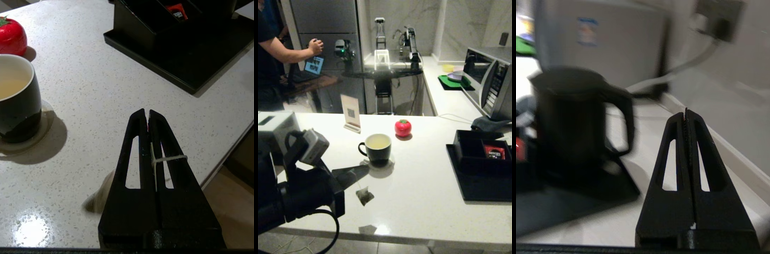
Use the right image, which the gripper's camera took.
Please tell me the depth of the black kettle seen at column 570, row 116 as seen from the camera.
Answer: 35.3 cm
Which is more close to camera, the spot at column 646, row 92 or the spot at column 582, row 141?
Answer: the spot at column 582, row 141
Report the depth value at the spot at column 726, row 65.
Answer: 53.8 cm
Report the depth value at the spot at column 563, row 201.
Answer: 38.6 cm
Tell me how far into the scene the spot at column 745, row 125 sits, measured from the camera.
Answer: 51.1 cm
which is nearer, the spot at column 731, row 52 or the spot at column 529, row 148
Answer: the spot at column 529, row 148
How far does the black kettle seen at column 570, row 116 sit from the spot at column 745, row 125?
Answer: 38.4 cm
